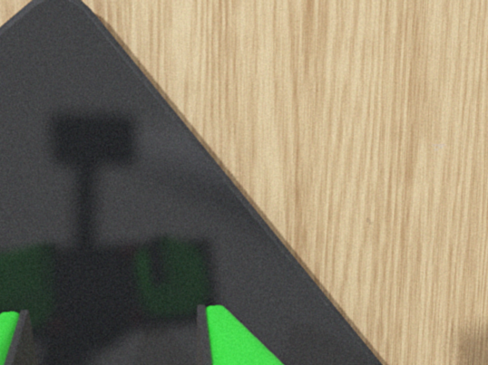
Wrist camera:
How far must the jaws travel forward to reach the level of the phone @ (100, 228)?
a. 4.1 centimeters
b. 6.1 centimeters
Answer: a
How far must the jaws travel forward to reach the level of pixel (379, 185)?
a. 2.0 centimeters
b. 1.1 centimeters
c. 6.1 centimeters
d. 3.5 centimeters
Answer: c
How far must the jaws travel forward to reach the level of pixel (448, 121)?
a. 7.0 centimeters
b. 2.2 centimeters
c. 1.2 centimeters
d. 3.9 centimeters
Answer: a
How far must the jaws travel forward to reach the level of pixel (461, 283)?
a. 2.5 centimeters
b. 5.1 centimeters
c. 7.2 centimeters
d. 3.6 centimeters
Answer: b
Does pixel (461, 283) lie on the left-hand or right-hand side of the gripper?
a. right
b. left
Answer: a
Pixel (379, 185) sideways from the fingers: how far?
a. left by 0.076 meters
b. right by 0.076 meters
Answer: b
